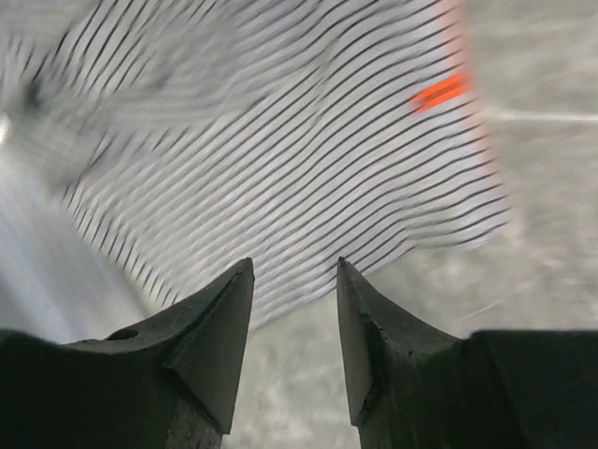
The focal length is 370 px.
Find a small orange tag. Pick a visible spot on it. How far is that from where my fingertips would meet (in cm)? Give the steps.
Where the fingertips would meet: at (292, 268), depth ≈ 14.9 cm
Small orange tag: at (453, 86), depth ≈ 18.9 cm
Ahead = object depth - fingertip depth = 18.9 - 14.9 = 4.0 cm
Right of the fingertips ≈ 8.2 cm
Down from the fingertips ≈ -8.9 cm
Distance = sqrt(ahead^2 + right^2 + down^2) = sqrt(4.0^2 + 8.2^2 + (-8.9)^2) = 12.7 cm
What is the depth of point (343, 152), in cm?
20.9
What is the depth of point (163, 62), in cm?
20.7
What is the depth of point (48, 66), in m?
0.217
